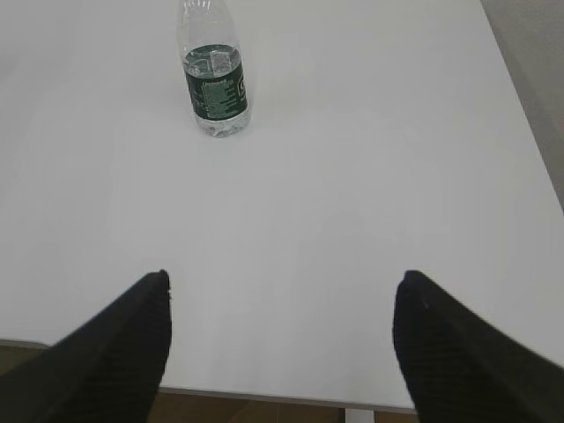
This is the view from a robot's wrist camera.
**Question:** Is the bottle at (216,79) sitting left or right of the fingertips?
Options: left | right
**Answer:** left

**Question:** Is the bottle at (216,79) still farther away than 0.8 m along the line the tool tip is pointing?
Options: No | Yes
**Answer:** No

